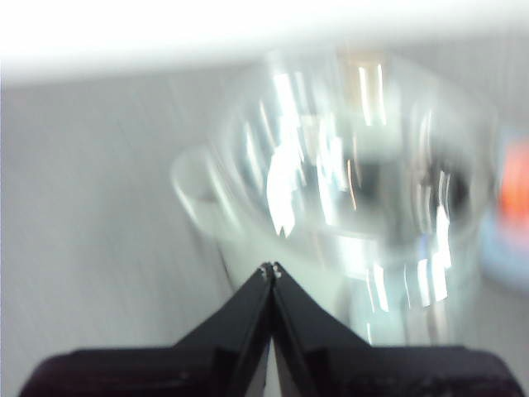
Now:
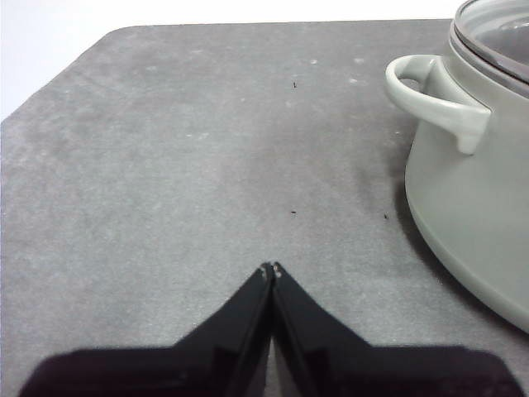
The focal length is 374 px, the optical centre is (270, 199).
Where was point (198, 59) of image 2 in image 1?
[23, 124]
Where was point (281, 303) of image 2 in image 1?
on the gripper
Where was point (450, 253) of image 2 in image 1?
hidden
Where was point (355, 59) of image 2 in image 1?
[176, 106]
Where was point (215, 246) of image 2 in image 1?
[79, 325]
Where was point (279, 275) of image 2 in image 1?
on the gripper
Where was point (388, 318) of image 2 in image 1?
hidden
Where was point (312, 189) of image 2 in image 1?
[152, 251]
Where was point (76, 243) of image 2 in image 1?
out of view
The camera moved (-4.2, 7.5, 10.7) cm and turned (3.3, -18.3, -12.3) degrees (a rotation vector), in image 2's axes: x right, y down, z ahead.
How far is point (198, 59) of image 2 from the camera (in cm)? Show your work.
Match in image 1: (23, 124)
Lens distortion: small
With the camera's turn undone = (23, 124) rotated by (-3.3, 18.3, 12.3) degrees = (185, 122)
Shift in y = 122 − 59 = 63 px
Pixels from centre = 122 − 199 = -77 px
Depth = (focal length × move down − pixels from centre × move ahead) ÷ shift = (374 × 7.5 − (-77) × 10.7) ÷ 63 = (2805 − (-823.9)) ÷ 63 = 3628.9 ÷ 63 = 57.6 cm
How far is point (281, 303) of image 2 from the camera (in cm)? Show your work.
Match in image 1: it moves with the camera, so can't triangulate
Depth ≈ 9.9 cm
